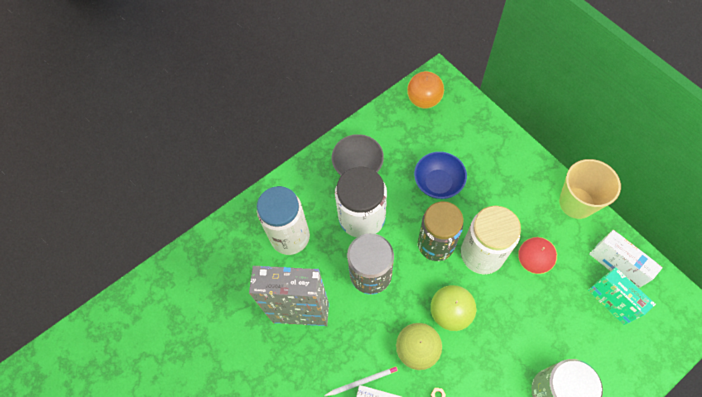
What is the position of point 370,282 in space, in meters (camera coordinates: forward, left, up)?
(0.894, -0.031, -0.134)

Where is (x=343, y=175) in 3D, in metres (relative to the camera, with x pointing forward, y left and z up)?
(0.922, 0.013, 0.037)

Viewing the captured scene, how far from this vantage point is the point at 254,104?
194.9cm

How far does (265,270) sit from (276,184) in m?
0.309

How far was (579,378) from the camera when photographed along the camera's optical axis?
79.5 cm

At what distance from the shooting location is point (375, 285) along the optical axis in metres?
0.914

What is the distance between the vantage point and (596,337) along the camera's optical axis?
36.40 inches

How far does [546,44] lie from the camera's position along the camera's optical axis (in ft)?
3.945

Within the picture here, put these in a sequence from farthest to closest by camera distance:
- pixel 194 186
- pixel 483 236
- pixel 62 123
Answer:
pixel 62 123 > pixel 194 186 > pixel 483 236

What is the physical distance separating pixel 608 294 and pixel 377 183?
1.366 feet

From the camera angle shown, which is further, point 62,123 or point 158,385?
point 62,123

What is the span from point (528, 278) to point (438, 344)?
0.705 ft

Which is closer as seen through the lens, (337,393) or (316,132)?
(337,393)

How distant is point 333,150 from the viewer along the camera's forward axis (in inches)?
41.45

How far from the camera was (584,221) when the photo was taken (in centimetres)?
100.8

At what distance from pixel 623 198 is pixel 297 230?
2.709ft

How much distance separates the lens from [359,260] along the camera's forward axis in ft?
2.882
